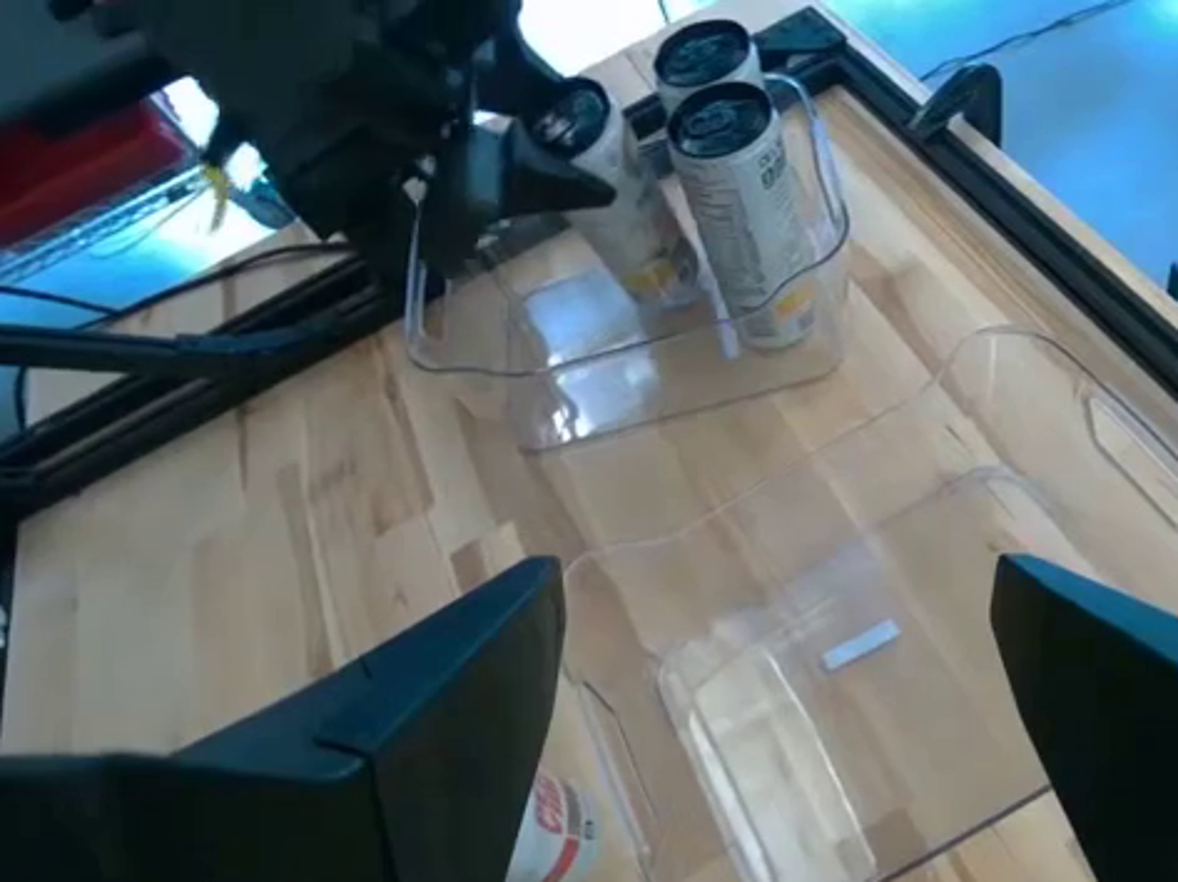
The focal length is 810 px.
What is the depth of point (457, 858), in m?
0.072
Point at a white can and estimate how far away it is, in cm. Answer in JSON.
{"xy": [706, 53], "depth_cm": 42.6}
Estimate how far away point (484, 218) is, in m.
0.347
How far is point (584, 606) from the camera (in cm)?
46.1
